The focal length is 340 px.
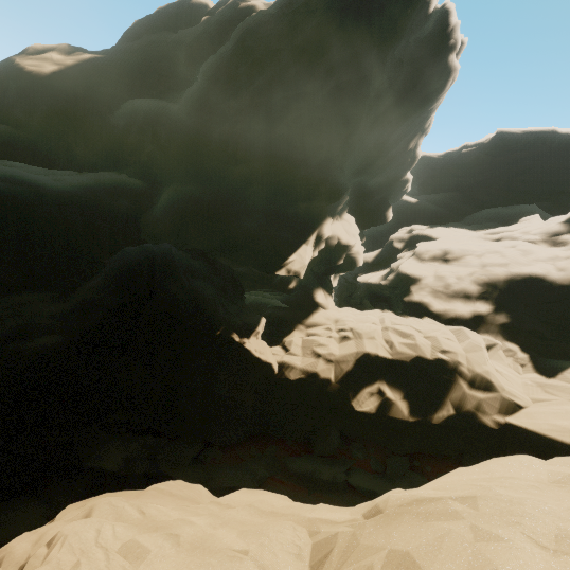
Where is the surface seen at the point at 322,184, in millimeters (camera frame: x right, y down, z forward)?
(2401, -6418, 21454)

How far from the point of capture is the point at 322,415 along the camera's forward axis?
18.0 m

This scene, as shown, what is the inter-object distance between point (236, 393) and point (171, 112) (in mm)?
20500

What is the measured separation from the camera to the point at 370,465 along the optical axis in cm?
1678

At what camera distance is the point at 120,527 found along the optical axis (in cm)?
564

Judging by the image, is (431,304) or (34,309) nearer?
(34,309)

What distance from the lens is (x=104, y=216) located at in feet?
64.0

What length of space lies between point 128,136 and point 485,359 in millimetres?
28424

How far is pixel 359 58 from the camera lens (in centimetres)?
2189

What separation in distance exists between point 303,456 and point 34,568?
14.2 m

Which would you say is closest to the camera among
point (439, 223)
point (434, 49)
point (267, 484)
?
point (267, 484)

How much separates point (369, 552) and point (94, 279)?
52.8 ft

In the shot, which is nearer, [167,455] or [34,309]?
[34,309]

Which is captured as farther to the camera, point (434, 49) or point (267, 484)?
point (434, 49)

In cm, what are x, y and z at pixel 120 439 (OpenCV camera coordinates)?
(-804, 750, 1690)

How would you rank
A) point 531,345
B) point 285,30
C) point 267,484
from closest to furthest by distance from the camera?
point 267,484
point 531,345
point 285,30

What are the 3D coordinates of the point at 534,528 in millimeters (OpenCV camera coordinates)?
(2827, 2751, 3915)

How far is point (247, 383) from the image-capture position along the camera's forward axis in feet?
58.2

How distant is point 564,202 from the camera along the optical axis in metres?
43.8

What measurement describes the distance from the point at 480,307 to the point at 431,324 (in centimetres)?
413

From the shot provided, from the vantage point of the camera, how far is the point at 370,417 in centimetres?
1716

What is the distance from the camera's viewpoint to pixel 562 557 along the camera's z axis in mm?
3567

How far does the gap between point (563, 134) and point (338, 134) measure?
40.2 metres
